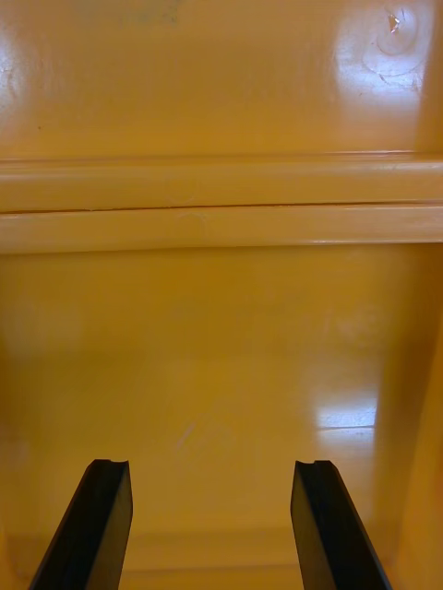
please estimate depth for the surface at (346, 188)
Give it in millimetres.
136 millimetres.
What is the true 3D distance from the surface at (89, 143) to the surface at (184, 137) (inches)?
2 inches.
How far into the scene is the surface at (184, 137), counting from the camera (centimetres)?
19 centimetres.
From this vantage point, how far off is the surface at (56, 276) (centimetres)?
21 centimetres.
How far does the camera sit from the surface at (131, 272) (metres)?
0.21 metres.
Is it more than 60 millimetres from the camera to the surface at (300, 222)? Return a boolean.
True
